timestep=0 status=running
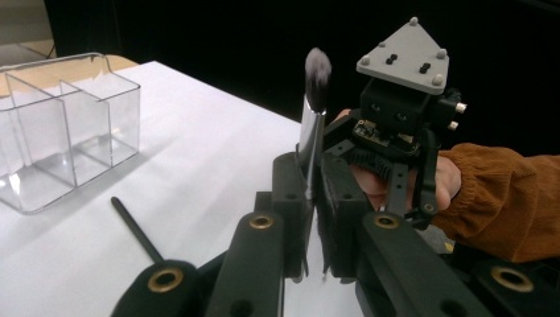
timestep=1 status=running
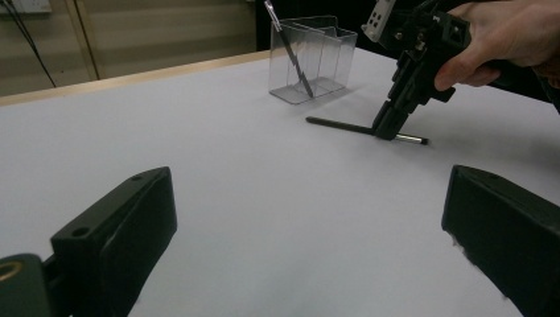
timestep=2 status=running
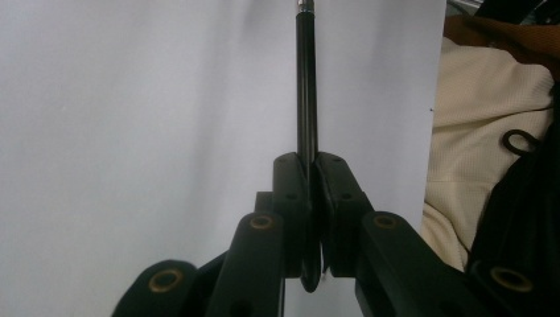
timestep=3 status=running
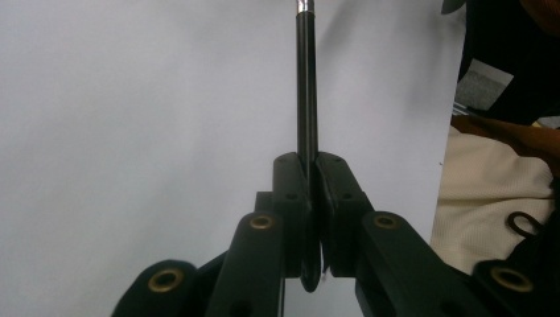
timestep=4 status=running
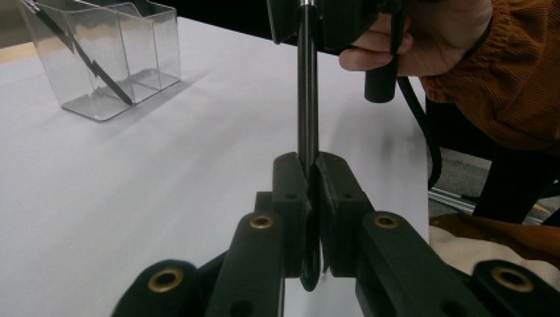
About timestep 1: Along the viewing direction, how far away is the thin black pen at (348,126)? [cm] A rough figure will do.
36 centimeters

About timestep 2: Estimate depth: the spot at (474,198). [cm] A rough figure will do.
27 centimeters

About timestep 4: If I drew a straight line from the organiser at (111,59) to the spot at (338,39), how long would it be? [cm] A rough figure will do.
24 centimeters

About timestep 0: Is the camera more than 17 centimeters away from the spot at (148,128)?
Yes

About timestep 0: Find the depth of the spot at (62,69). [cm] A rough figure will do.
27 centimeters

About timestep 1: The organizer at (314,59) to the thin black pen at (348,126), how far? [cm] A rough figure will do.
10 centimeters

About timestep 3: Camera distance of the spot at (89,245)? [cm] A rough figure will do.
15 centimeters

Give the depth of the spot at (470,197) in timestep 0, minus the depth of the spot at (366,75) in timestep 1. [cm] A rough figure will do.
-27 centimeters

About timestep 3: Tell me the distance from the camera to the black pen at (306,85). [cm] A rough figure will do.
10 centimeters

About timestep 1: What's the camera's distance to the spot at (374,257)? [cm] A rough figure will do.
21 centimeters

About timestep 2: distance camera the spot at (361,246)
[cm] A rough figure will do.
7 centimeters

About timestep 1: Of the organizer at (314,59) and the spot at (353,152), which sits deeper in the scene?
The organizer at (314,59)

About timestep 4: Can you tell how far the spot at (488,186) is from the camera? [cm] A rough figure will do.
43 centimeters

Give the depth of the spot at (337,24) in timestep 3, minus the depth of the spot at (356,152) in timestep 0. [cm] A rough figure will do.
7 centimeters

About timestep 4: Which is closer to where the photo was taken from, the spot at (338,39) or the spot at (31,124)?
The spot at (338,39)

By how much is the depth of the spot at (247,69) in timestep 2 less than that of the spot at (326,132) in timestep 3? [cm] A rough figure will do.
3 centimeters

